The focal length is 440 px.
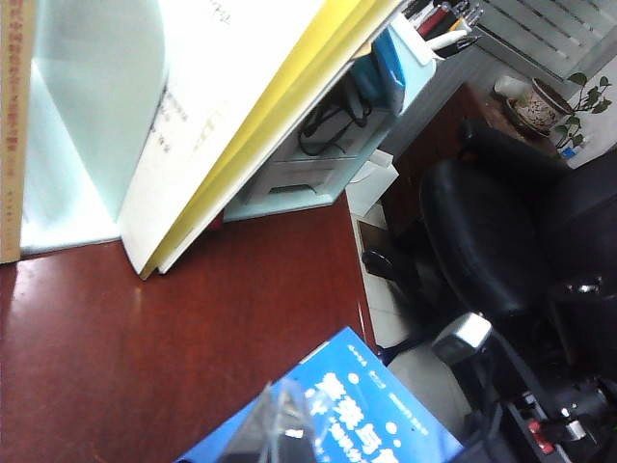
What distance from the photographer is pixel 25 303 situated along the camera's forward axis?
271mm

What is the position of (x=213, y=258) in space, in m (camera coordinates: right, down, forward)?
(-0.087, 0.022, 0.367)

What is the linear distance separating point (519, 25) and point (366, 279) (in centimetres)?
109.4

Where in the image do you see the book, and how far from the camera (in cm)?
[386, 416], 33.0 cm

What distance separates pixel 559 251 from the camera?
1320mm

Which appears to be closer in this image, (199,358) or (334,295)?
(199,358)

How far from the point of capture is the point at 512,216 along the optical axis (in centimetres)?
137.7

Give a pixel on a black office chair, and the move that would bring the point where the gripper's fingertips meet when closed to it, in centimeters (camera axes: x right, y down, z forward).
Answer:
(482,242), offset (45.0, -1.1, 107.1)

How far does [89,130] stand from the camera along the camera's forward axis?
1.094ft

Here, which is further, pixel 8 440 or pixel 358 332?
pixel 358 332

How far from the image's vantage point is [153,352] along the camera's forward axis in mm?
292

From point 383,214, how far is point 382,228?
87mm

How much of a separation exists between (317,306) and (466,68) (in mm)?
1542

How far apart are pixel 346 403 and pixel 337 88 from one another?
0.233 metres

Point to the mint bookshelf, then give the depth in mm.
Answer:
[78,145], 353 mm

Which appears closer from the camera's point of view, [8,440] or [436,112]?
[8,440]

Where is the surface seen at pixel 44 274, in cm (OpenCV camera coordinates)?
(-17.8, 2.7, 28.8)

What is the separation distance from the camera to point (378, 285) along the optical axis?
5.324 ft

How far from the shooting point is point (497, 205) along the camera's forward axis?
136.5 cm

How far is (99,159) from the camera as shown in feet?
1.086
